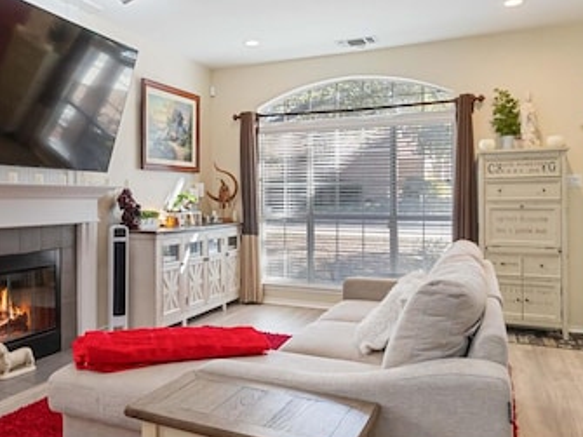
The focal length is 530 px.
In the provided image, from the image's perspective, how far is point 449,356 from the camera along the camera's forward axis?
175 cm

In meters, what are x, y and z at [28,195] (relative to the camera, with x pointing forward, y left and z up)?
(3.38, 1.78, 0.15)

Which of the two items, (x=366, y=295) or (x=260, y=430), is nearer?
(x=260, y=430)

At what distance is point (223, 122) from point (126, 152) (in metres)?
1.63

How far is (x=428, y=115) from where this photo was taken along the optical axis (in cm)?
541

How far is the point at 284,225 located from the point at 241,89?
1.60 metres

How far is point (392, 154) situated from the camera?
18.3 ft

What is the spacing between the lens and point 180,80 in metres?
5.45

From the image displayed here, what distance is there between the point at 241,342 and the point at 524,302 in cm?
331

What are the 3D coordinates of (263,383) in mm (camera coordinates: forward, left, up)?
(1621, 92, -499)

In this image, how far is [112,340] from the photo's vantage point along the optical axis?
2.20 meters

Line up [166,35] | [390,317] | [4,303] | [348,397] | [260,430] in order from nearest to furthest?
[260,430] → [348,397] → [390,317] → [4,303] → [166,35]

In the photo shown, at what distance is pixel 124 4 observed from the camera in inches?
152

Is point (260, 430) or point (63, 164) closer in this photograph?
point (260, 430)

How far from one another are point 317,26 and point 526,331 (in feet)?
10.5

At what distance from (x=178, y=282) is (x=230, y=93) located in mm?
2456

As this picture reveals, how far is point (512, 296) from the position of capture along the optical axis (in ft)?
16.2

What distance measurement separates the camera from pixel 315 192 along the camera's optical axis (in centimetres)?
586

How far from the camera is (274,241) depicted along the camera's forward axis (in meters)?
6.04

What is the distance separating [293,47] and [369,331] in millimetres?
3551

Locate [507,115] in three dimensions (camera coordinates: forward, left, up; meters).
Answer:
(5.05, -1.84, 0.90)

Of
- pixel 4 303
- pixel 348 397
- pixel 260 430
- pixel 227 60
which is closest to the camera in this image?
pixel 260 430

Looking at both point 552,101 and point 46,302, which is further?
point 552,101
